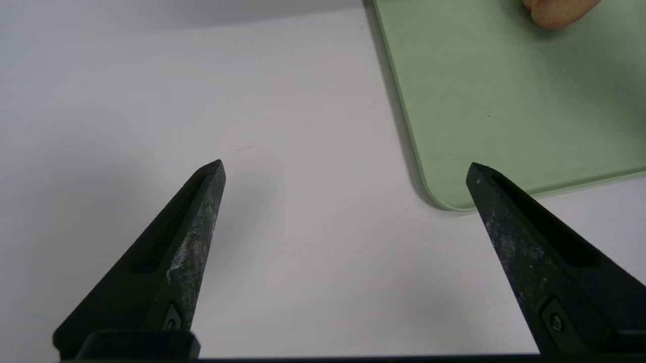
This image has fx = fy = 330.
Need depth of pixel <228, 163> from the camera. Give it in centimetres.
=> Roughly 28.8cm
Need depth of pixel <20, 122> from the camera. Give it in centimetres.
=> Roughly 28.0cm
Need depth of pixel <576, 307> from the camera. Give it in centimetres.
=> Roughly 7.2cm
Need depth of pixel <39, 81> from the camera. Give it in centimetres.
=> Roughly 28.9cm
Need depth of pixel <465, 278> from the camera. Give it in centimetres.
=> Roughly 28.4cm
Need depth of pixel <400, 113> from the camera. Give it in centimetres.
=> Roughly 31.3cm
